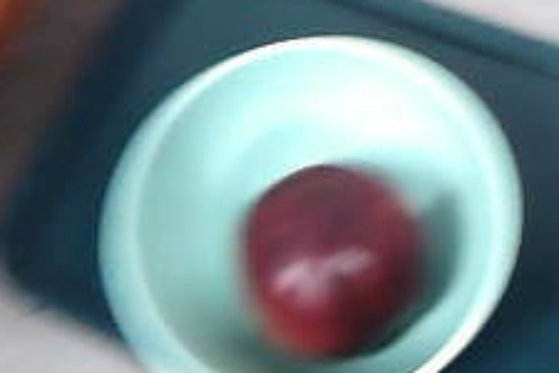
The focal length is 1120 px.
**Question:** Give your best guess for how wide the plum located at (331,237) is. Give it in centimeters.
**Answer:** ~5.3cm

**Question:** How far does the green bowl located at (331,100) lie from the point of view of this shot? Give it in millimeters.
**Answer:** ~375mm

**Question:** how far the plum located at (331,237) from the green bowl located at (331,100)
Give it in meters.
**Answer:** ~0.065m

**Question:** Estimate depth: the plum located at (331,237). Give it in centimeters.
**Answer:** ~32.7cm

